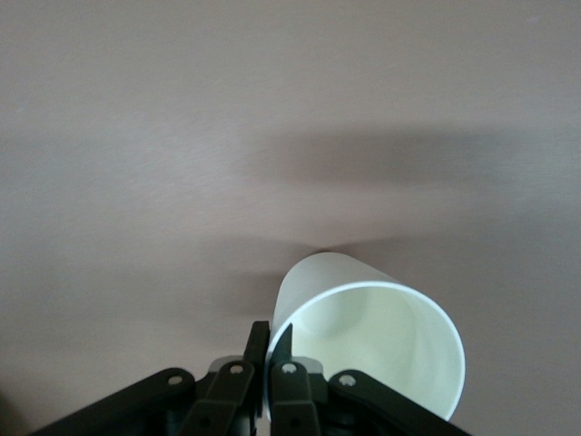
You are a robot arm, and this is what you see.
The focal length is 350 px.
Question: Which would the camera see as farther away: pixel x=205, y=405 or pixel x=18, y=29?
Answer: Pixel x=18, y=29

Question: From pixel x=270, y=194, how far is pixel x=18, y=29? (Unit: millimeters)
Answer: Approximately 175 millimetres

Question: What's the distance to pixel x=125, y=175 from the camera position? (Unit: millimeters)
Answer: Approximately 216 millimetres

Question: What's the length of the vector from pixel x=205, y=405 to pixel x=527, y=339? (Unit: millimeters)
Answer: Approximately 217 millimetres

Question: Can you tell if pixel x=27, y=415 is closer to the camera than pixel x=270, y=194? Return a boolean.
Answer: False

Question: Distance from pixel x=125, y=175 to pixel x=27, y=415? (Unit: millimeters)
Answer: Approximately 188 millimetres

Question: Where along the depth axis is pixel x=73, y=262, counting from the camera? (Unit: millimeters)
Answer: Approximately 227 millimetres

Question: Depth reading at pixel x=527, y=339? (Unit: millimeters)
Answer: Approximately 222 millimetres

